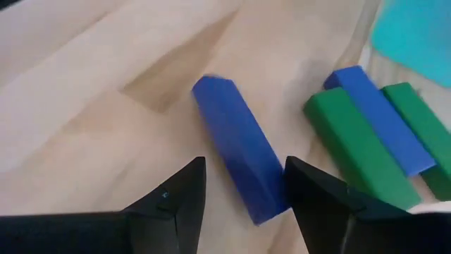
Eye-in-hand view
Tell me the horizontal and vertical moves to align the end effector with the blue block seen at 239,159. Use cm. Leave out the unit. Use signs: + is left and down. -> [0.6, -0.6]
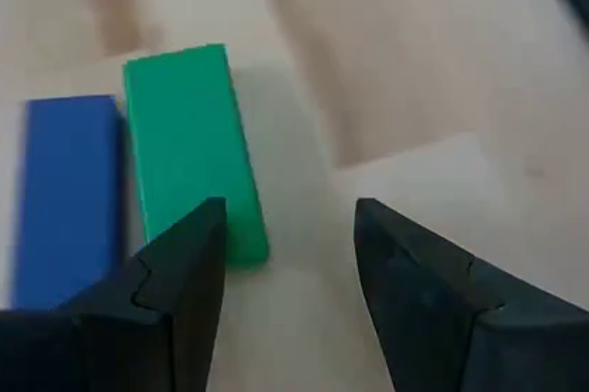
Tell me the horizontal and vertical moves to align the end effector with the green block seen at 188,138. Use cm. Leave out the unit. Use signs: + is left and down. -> [2.7, -1.6]
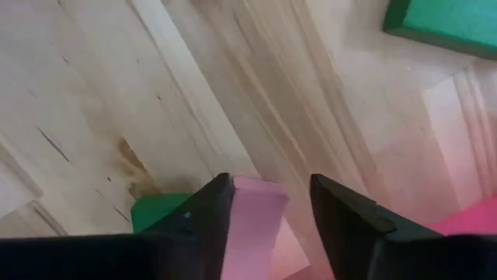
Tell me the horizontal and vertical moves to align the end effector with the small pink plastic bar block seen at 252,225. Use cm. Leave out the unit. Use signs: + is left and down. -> [1.1, 2.0]
